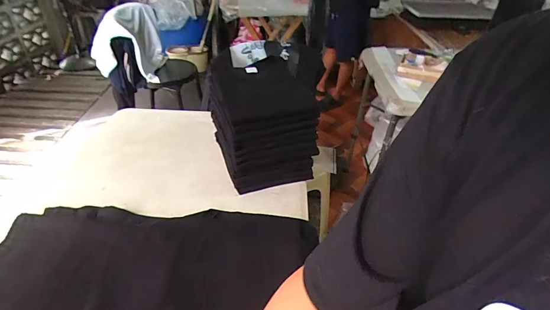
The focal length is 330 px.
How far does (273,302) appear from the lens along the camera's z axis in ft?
1.093

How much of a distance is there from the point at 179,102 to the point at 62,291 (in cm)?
169.4

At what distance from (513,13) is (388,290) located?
166.0 cm

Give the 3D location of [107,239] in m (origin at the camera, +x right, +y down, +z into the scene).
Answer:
(-0.313, 0.159, 0.626)

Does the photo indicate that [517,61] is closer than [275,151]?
Yes

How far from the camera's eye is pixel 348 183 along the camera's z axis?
201.8 cm

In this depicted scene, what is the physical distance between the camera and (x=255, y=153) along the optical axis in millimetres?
735

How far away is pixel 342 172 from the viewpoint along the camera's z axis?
78.65 inches

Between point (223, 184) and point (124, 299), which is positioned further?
point (223, 184)

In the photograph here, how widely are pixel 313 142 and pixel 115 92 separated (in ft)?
5.130

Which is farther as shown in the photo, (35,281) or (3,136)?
(3,136)

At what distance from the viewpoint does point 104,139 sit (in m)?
0.945

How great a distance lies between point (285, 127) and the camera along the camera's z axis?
0.715 m

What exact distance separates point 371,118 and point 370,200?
1799mm

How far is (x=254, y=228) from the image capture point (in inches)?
27.10

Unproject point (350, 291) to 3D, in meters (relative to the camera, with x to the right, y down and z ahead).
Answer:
(0.066, 0.119, 0.291)

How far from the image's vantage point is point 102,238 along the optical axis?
625mm

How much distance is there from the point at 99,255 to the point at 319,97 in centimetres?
224.0

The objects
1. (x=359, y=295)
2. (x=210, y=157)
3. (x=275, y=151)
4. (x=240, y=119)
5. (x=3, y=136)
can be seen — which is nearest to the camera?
(x=359, y=295)

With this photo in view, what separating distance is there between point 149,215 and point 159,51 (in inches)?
70.81

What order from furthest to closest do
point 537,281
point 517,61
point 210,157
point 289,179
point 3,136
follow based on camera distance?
point 3,136
point 210,157
point 289,179
point 517,61
point 537,281

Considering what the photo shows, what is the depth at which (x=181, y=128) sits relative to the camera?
1.051m

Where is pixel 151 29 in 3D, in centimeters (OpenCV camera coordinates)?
(-82.2, -82.9, 221.5)
